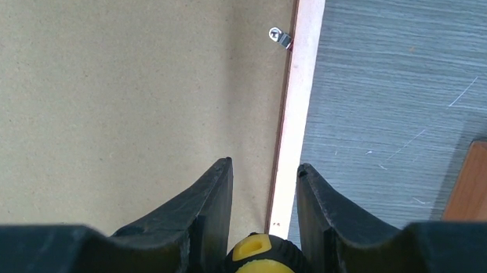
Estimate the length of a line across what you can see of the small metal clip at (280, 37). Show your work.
Actual span ≈ 1.7 cm
Edge pixels: (270, 30), (291, 44)
Span in pixels = √((291 − 270)² + (44 − 30)²) = 25 px
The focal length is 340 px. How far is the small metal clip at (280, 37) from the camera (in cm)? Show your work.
Depth = focal length × actual span / span in pixels = 340 × 1.7 / 25 = 23.1 cm
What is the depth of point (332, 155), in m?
0.264
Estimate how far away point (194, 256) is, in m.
0.078
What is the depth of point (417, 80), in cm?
24.6
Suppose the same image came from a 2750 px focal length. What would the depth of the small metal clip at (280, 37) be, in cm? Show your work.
Depth = focal length × actual span / span in pixels = 2750 × 1.7 / 25 = 187.0 cm
